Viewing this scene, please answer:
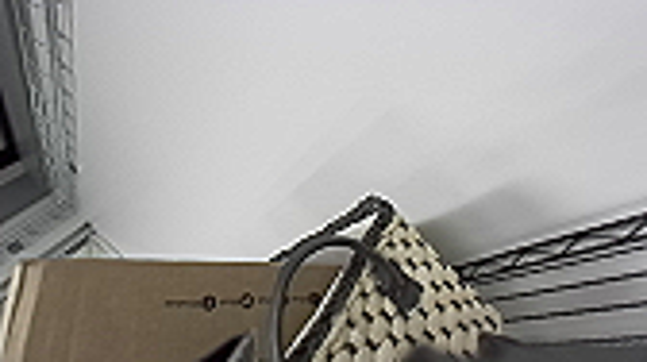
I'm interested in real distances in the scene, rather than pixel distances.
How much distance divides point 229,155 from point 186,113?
11.3 centimetres

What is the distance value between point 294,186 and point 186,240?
55.0 cm

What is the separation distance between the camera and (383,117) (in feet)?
1.388

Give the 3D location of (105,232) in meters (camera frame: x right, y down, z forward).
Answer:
(-0.861, 0.203, 1.384)

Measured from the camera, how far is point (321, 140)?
0.501 m

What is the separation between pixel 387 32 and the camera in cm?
36.1

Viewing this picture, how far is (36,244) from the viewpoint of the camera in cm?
126.8

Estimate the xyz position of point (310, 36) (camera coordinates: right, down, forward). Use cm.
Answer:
(-0.5, -18.2, 41.5)

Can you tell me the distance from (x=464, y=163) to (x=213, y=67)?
1.298 ft

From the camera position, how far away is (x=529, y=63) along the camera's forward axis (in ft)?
1.013

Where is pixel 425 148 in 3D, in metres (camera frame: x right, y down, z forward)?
(0.138, -0.044, 0.415)

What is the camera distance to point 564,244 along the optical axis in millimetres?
379

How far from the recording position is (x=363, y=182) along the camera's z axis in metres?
0.505

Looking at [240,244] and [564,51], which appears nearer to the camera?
[564,51]

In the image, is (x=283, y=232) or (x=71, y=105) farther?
(x=71, y=105)

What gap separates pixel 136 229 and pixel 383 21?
1118 millimetres

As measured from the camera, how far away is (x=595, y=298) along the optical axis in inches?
15.59

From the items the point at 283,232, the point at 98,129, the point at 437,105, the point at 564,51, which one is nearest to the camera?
the point at 564,51

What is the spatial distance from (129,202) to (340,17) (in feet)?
3.110

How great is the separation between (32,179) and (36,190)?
1.87 inches

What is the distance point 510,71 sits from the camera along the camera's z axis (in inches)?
12.60

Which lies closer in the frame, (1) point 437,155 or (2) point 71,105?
(1) point 437,155

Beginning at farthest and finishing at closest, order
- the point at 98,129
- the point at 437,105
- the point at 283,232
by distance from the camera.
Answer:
the point at 98,129, the point at 283,232, the point at 437,105
